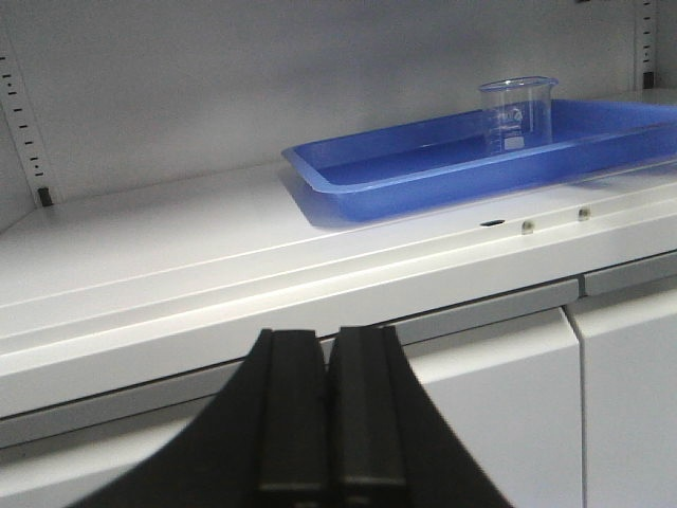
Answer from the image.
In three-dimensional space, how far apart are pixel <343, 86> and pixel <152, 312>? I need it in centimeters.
48.9 centimeters.

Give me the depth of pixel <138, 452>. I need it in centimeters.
29.5 centimeters.

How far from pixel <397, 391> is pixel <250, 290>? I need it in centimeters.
22.5 centimeters.

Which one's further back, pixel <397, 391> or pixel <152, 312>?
Pixel <152, 312>.

